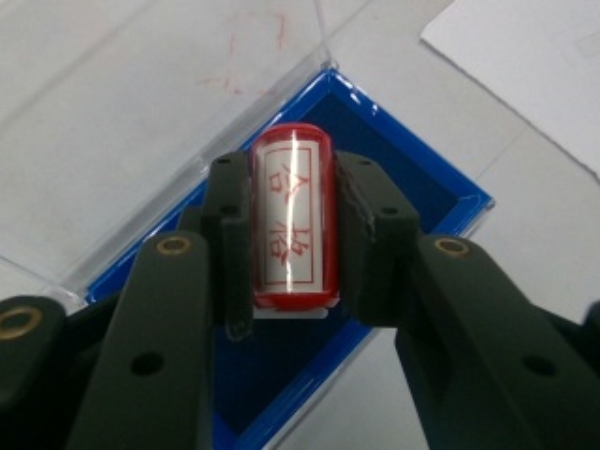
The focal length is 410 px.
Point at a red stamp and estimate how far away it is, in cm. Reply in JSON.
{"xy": [293, 224], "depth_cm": 10.3}
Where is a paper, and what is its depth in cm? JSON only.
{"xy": [557, 85], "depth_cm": 17.6}
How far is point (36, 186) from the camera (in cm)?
17.6
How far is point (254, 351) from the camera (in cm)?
14.2
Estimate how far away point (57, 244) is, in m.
0.169
